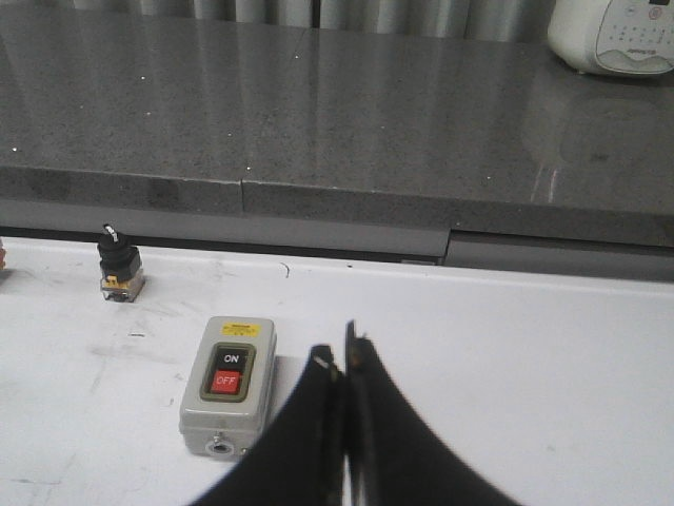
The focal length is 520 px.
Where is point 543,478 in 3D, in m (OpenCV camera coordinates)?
(0.154, 0.174, 0.384)

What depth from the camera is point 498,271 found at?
1.901 ft

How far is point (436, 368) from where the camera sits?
463 mm

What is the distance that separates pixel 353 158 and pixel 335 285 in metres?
0.143

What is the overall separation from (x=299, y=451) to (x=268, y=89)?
71.4 cm

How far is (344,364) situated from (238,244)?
50.1 centimetres

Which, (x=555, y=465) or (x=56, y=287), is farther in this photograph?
(x=56, y=287)

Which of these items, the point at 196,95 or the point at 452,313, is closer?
the point at 452,313

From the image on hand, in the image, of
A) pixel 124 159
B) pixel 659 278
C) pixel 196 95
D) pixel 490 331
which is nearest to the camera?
pixel 490 331

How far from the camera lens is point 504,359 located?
0.475 meters

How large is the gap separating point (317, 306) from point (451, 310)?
0.444 ft

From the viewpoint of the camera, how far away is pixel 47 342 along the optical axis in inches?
18.18

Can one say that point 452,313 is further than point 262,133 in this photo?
No

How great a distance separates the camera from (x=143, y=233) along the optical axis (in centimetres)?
58.0

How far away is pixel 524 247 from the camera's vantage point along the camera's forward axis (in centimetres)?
56.9

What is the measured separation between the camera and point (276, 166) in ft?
1.818

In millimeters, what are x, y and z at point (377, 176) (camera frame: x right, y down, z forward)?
(46, -68, 548)

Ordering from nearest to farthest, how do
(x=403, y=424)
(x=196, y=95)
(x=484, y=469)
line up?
(x=403, y=424), (x=484, y=469), (x=196, y=95)

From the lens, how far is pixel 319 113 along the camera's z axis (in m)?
0.677

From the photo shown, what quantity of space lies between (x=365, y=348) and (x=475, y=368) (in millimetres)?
391

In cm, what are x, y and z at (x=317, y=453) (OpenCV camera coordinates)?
(-0.2, 2.9, 7.1)

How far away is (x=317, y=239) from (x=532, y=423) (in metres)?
0.280

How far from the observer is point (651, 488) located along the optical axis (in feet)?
1.254
